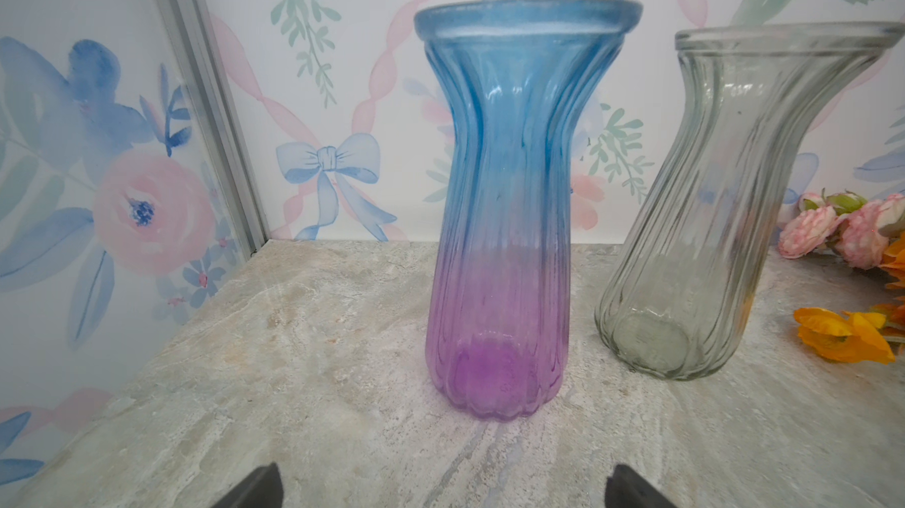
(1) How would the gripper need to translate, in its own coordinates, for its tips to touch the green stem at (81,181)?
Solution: The arm brings its fingertips to the green stem at (81,181) by translating the gripper 0.324 metres left, 0.030 metres up and 0.250 metres forward.
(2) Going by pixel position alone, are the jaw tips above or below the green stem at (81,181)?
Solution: The jaw tips appear below the green stem at (81,181) in the image.
